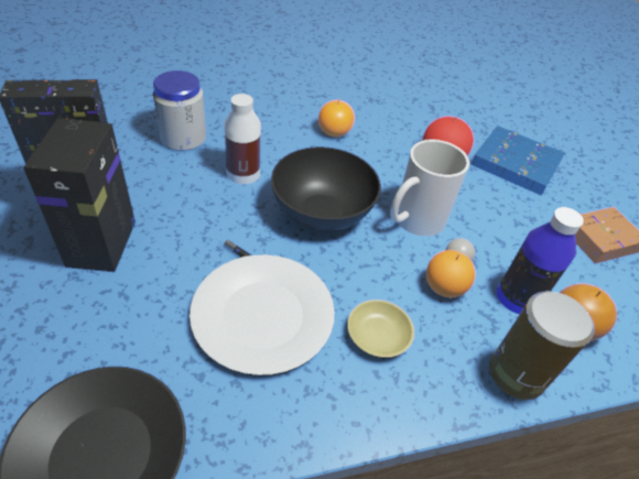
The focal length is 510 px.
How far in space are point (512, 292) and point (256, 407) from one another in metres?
0.346

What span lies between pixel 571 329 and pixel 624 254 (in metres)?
0.322

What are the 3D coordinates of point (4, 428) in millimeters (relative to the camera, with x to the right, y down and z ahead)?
(-313, 189, 501)

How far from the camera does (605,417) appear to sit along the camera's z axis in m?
1.563

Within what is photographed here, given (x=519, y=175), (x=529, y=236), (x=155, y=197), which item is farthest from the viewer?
(x=519, y=175)

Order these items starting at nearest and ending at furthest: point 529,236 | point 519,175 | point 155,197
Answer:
point 529,236, point 155,197, point 519,175

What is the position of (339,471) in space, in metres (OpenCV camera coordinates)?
(0.020, 0.233, 0.512)

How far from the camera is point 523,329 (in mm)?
519

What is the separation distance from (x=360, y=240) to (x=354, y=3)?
82.4 centimetres

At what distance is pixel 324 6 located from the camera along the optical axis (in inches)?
49.69

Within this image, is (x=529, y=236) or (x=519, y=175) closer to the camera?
(x=529, y=236)

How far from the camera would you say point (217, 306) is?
61.5 cm

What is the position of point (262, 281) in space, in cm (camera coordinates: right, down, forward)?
(-7.3, 5.4, 65.2)

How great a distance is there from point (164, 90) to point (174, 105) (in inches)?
0.96

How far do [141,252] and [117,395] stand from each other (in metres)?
0.207

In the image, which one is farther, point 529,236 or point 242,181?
point 242,181

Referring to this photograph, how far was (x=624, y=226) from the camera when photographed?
756mm

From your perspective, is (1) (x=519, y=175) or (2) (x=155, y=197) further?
(1) (x=519, y=175)

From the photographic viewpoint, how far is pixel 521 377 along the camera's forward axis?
0.547 m

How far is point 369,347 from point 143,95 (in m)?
0.634

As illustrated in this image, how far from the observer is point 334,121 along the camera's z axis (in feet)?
2.779

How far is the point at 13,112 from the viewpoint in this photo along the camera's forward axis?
582 mm

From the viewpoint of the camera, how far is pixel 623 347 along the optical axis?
641 millimetres
